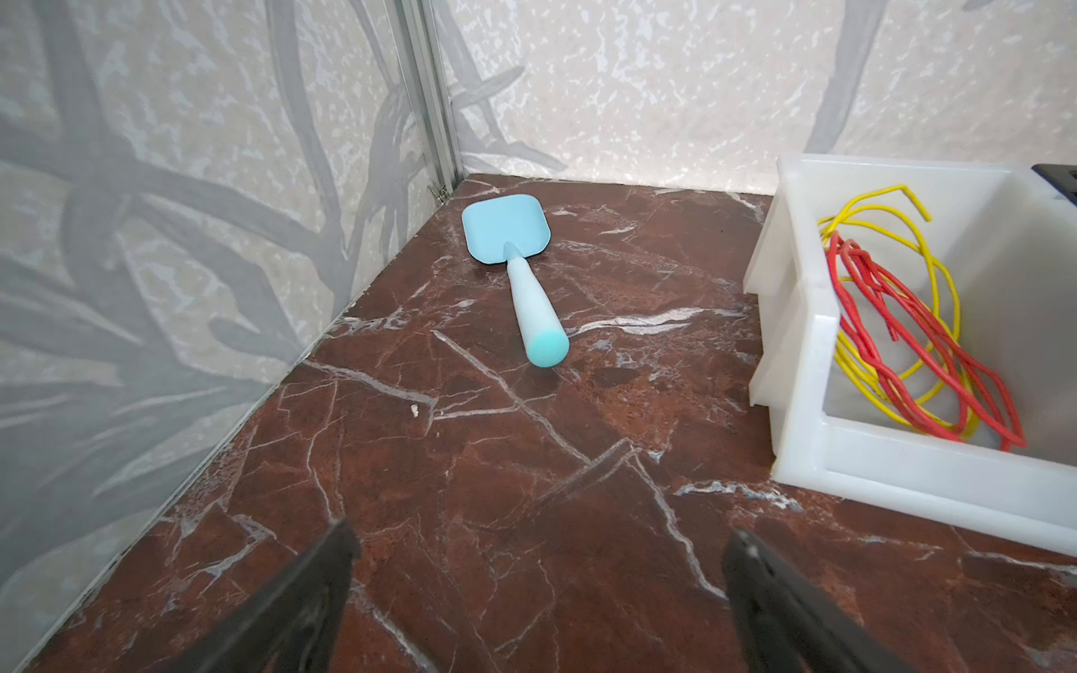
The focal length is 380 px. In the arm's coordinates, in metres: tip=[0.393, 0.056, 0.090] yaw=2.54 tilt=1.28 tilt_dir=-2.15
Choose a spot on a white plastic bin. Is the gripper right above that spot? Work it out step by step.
White plastic bin: at (962, 484)
Where the gripper would land: (547, 632)
Offset right in the picture ≈ 0.156 m
Offset up in the picture ≈ 0.029 m
Picture right, in the arm's axes = (cos(yaw), sin(yaw)) = (cos(2.54), sin(2.54)) = (-0.824, 0.566)
Picture up, in the arm's axes = (-sin(yaw), cos(yaw)) = (-0.566, -0.824)
Move = offset right × picture right + offset up × picture up = 0.156 × (-0.824, 0.566) + 0.029 × (-0.566, -0.824) = (-0.145, 0.064) m
Target = tip + move = (0.393, 0.056) + (-0.145, 0.064) = (0.248, 0.120) m
Distance to move = √((-0.145)² + 0.064²) = 0.158 m
Lined up (within 0.02 m)? 0.158 ≥ 0.02, so no
